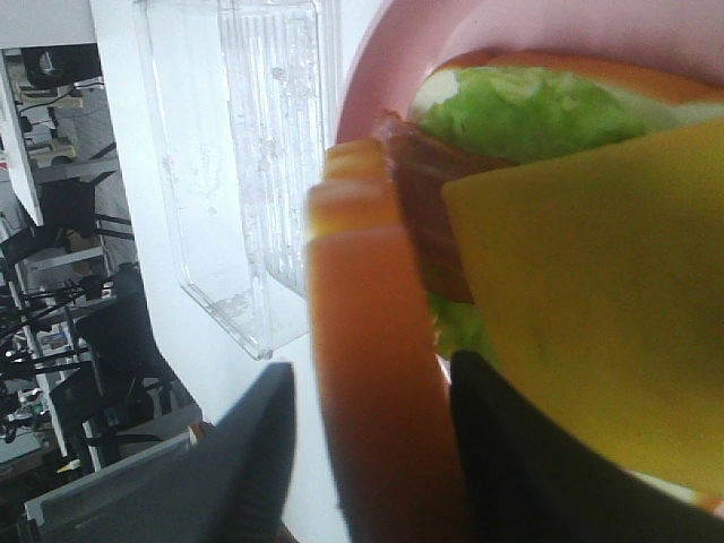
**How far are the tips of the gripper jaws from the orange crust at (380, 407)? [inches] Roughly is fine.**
About 1 inch

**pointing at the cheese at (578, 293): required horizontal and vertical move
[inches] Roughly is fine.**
Right by 2 inches and up by 0 inches

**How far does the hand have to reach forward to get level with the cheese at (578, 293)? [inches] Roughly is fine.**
About 1 inch

